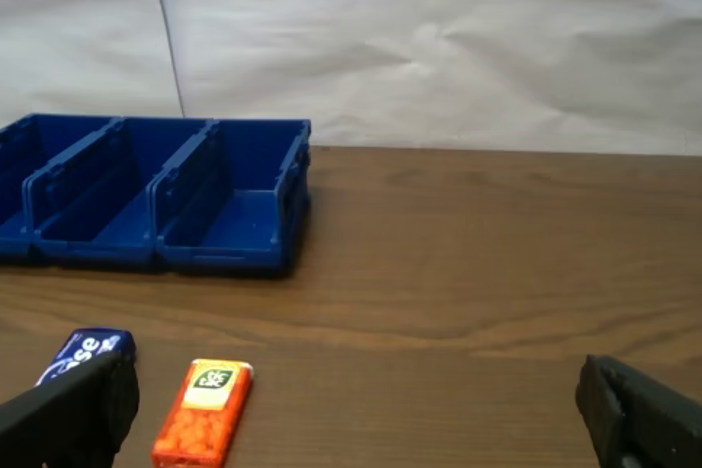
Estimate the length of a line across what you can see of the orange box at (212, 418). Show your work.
True size ≈ 3.6 cm
Endpoints: (175, 405), (235, 427)
Size in the image = sqrt((235 - 175)^2 + (427 - 405)^2) = 64 px
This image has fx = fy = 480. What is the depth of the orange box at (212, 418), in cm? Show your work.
Depth = focal length * true size / size in the image = 480 * 3.6 / 64 = 27.0 cm
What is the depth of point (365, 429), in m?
0.270
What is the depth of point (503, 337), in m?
0.332
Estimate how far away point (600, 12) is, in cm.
51.1
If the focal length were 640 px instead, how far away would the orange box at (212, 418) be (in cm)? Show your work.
Depth = focal length * true size / size in the image = 640 * 3.6 / 64 = 36.0 cm
